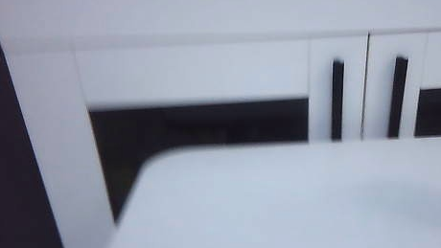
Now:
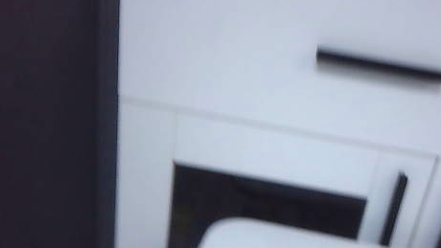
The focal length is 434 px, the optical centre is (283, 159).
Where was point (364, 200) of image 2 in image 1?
[306, 98]
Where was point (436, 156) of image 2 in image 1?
[368, 32]
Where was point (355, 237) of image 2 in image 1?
[305, 139]
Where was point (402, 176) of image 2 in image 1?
[336, 63]
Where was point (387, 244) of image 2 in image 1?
[340, 137]
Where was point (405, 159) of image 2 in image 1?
[337, 43]
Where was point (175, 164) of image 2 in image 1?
[90, 110]
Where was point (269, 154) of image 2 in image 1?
[191, 73]
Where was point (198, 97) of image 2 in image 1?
[92, 24]
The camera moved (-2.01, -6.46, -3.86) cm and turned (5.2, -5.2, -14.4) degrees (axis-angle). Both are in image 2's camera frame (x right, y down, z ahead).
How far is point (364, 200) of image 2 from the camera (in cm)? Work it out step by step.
In image 1: (306, 98)
Lens distortion: small
Without the rotation = (306, 98) rotated by (-5.2, 5.2, 14.4) degrees = (355, 150)
Disparity in y = 150 - 200 = -50 px
Pixels from centre = 150 - 159 = -9 px
Depth = (focal length * move down - pixels from centre * move ahead) / disparity = (434 * (-6.46) - (-9) * (-3.86)) / (-50) = (-2803.64 - 34.74) / (-50) = -2838.38 / (-50) = 56.8 cm
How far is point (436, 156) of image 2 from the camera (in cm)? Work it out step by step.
In image 1: (368, 32)
Lens distortion: small
Without the rotation = (368, 32) rotated by (-5.2, 5.2, 14.4) degrees = (432, 101)
Disparity in y = 101 - 156 = -55 px
Pixels from centre = 101 - 159 = -58 px
Depth = (focal length * move down - pixels from centre * move ahead) / disparity = (434 * (-6.46) - (-58) * (-3.86)) / (-55) = (-2803.64 - 223.88) / (-55) = -3027.52 / (-55) = 55.0 cm
